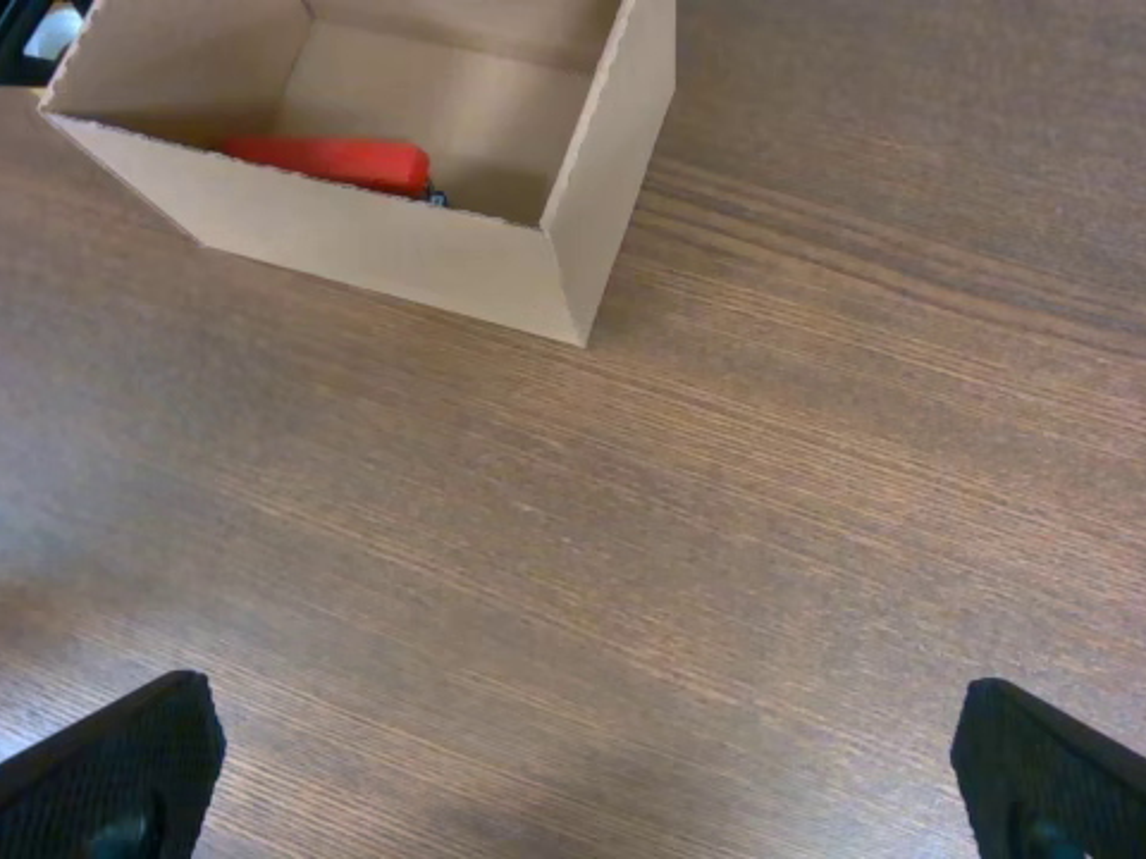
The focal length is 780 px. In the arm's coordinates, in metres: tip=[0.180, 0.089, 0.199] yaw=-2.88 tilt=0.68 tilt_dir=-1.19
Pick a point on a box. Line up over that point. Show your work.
Box: at (526, 84)
Where the gripper would land: (646, 652)
Gap right in the picture ~ -0.054 m
Gap up in the picture ~ 0.259 m
Picture right, in the arm's axes = (cos(yaw), sin(yaw)) = (cos(-2.88), sin(-2.88)) = (-0.966, -0.259)
Picture up, in the arm's axes = (-sin(yaw), cos(yaw)) = (0.259, -0.966)
Move = gap right * picture right + gap up * picture up = -0.054 * (-0.966, -0.259) + 0.259 * (0.259, -0.966) = (0.119, -0.236) m
Target = tip + move = (0.180, 0.089) + (0.119, -0.236) = (0.299, -0.147) m
Distance to move = sqrt(0.119**2 + (-0.236)**2) = 0.264 m
Lined up to begin with (within 0.02 m)? 0.264 >= 0.02, so no
